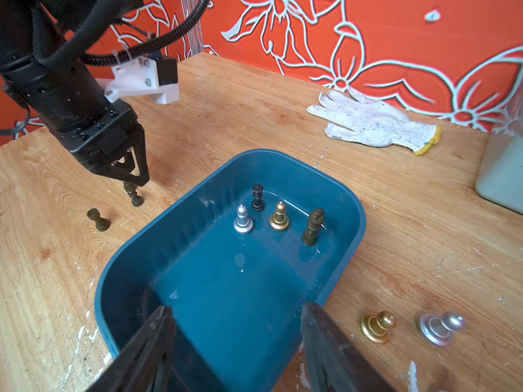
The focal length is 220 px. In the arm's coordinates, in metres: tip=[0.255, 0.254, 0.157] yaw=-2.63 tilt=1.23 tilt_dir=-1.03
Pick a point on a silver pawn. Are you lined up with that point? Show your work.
Silver pawn: at (243, 223)
Where the gripper would land if lowered vertically: (249, 368)
Gap right in the picture ≈ -0.005 m
Gap up in the picture ≈ 0.138 m
Picture right, in the arm's axes = (cos(yaw), sin(yaw)) = (cos(-2.63), sin(-2.63)) = (-0.872, -0.490)
Picture up, in the arm's axes = (-sin(yaw), cos(yaw)) = (0.490, -0.872)
Move = gap right × picture right + gap up × picture up = -0.005 × (-0.872, -0.490) + 0.138 × (0.490, -0.872) = (0.072, -0.118) m
Target = tip + move = (0.255, 0.254) + (0.072, -0.118) = (0.327, 0.136) m
Length of the move = √(0.072² + (-0.118)²) = 0.138 m
Lined up (within 0.02 m)? 0.138 ≥ 0.02, so no
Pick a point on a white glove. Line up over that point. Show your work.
White glove: at (380, 127)
Where the gripper would land if lowered vertically: (249, 368)
Gap right in the picture ≈ 0.237 m
Gap up in the picture ≈ 0.314 m
Picture right, in the arm's axes = (cos(yaw), sin(yaw)) = (cos(-2.63), sin(-2.63)) = (-0.872, -0.490)
Picture up, in the arm's axes = (-sin(yaw), cos(yaw)) = (0.490, -0.872)
Move = gap right × picture right + gap up × picture up = 0.237 × (-0.872, -0.490) + 0.314 × (0.490, -0.872) = (-0.053, -0.390) m
Target = tip + move = (0.255, 0.254) + (-0.053, -0.390) = (0.202, -0.136) m
Length of the move = √((-0.053)² + (-0.390)²) = 0.394 m
Lined up before the move (within 0.02 m)? 0.394 ≥ 0.02, so no
